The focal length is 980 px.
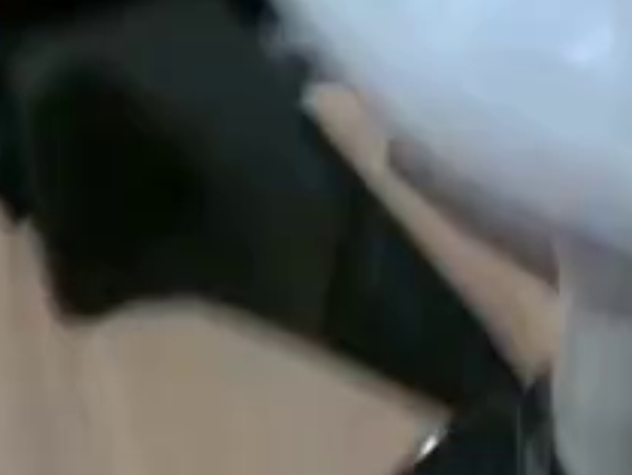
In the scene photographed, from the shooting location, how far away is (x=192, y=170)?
148mm

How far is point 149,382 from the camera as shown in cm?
25.3

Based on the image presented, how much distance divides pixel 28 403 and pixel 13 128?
0.411 feet

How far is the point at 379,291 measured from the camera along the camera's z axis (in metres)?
0.14

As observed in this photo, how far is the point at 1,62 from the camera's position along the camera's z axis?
140mm

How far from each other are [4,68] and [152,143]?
2.1 cm

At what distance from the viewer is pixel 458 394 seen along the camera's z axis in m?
0.14

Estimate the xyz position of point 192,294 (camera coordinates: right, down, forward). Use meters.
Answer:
(-0.019, 0.009, 0.164)

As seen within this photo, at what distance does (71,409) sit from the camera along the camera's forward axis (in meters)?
0.25

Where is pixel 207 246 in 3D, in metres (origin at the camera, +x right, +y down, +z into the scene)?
(-0.016, 0.002, 0.157)

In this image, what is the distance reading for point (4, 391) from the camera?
0.838ft

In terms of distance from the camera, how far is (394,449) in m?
0.23

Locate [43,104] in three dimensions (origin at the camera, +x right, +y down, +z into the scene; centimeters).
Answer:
(-3.4, -1.7, 13.5)

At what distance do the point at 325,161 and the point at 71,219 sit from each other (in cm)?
3.7

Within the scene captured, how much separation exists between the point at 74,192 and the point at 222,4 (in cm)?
3.3

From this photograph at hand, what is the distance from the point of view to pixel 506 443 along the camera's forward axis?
0.301 feet
